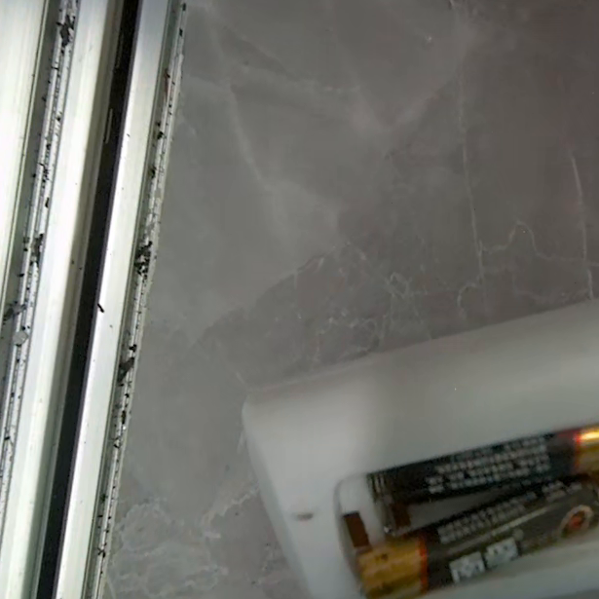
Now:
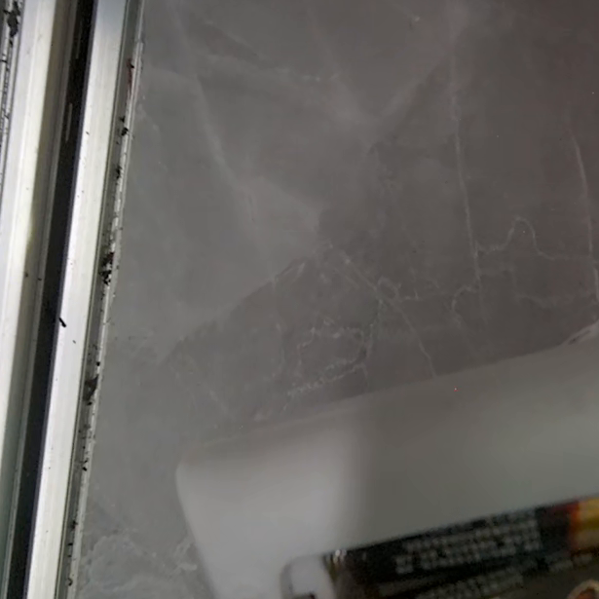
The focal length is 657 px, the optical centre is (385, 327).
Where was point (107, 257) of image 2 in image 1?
[142, 250]
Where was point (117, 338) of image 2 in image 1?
[153, 322]
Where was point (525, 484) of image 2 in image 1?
[536, 416]
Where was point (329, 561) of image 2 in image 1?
[373, 483]
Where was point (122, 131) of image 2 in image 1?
[158, 135]
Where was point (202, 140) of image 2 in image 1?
[234, 144]
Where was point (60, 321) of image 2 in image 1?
[99, 307]
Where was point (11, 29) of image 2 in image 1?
[63, 40]
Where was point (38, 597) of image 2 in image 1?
[74, 560]
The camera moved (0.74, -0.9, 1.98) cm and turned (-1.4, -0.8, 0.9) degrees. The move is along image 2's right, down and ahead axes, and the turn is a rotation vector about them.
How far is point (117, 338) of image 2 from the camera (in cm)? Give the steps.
Match in image 1: (153, 322)
Lens distortion: small
Corrected for the turn = (153, 322) rotated by (1.4, 0.8, -0.9) degrees = (163, 310)
Parallax in x = 163 - 117 = 46 px
Pixels from centre = 163 - 385 = -222 px
Depth = (focal length * move right - pixels from centre * move ahead) / parallax = (657 * 0.74 - (-222) * 1.98) / 46 = (486.18 - (-439.56)) / 46 = 925.74 / 46 = 20.1 cm
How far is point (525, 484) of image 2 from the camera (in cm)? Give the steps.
Match in image 1: (536, 416)
Lens distortion: small, but non-square pixels can throw off triangulation
Estimated depth ~ 8.6 cm
